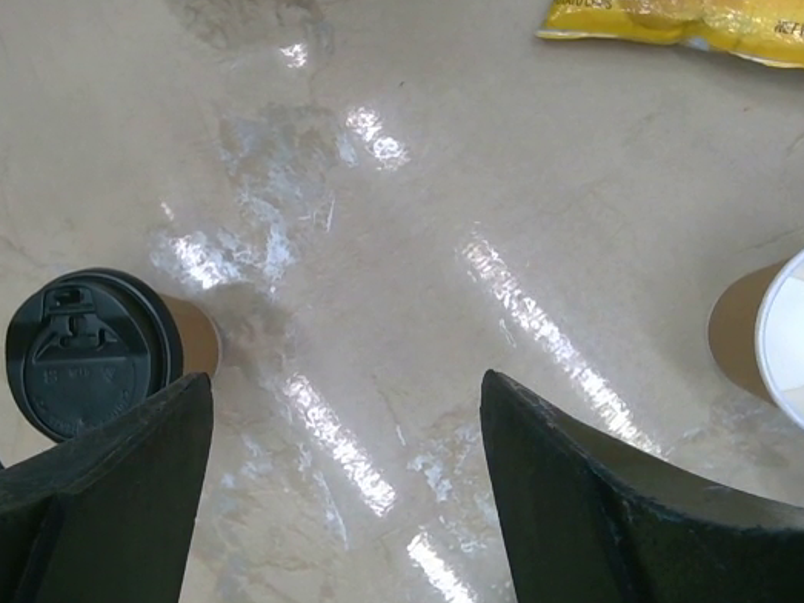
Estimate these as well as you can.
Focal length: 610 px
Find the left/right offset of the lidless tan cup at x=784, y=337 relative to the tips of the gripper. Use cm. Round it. 22 centimetres to the right
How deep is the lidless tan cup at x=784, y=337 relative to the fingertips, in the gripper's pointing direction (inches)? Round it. 4 inches
